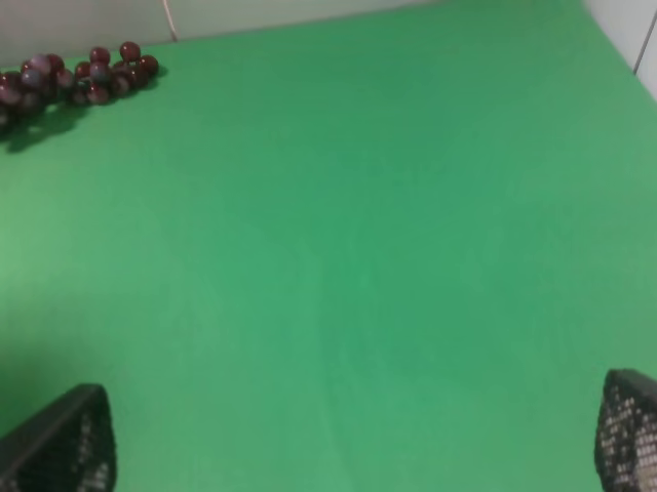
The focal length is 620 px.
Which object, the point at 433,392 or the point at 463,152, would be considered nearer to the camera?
the point at 433,392

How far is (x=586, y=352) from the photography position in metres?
0.368

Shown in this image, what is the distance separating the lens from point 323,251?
436 millimetres

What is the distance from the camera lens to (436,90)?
54.6 cm

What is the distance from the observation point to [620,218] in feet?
1.423

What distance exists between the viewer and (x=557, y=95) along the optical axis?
529 millimetres

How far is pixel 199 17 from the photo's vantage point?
58.7 centimetres

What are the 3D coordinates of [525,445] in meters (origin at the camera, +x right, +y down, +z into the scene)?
(0.107, 0.105, 0.335)

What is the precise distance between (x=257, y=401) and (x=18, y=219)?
0.247 metres

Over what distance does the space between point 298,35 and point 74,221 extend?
287 millimetres

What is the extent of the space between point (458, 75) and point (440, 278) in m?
0.232

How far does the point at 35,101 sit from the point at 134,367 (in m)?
0.270

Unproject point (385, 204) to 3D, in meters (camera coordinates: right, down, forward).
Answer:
(0.044, -0.034, 0.462)

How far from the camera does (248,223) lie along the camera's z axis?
1.504ft

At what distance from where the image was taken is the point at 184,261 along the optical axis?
1.440 ft

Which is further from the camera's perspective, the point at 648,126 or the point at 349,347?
the point at 648,126

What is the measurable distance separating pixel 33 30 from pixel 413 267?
409mm

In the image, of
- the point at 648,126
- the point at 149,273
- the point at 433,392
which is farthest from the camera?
the point at 648,126

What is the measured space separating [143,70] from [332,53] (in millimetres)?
174

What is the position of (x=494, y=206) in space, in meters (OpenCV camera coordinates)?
(0.122, -0.032, 0.452)

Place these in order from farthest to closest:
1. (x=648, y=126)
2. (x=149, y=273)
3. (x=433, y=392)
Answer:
(x=648, y=126) → (x=149, y=273) → (x=433, y=392)

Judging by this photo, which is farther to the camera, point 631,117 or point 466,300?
point 631,117

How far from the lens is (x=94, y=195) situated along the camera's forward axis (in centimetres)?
48.7
